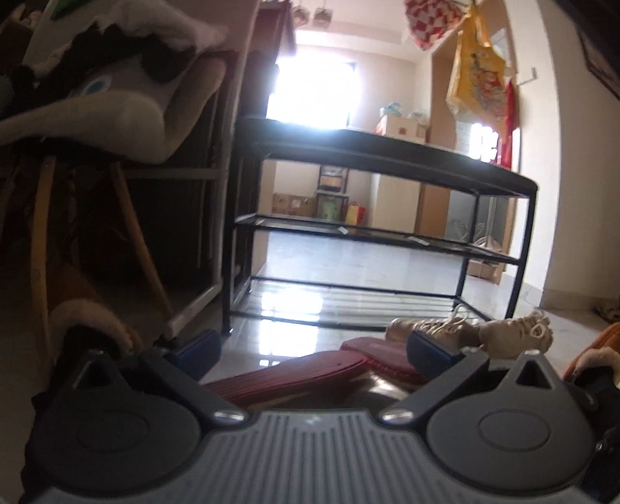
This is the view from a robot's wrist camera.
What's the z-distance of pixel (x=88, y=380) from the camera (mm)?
66 mm.

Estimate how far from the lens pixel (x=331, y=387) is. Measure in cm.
I'd say 39 cm.

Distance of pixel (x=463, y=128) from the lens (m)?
2.67 m from the camera.

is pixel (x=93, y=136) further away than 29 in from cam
no

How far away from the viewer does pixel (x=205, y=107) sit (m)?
It's roughly 0.66 m from the lens.

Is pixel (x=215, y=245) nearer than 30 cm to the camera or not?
no

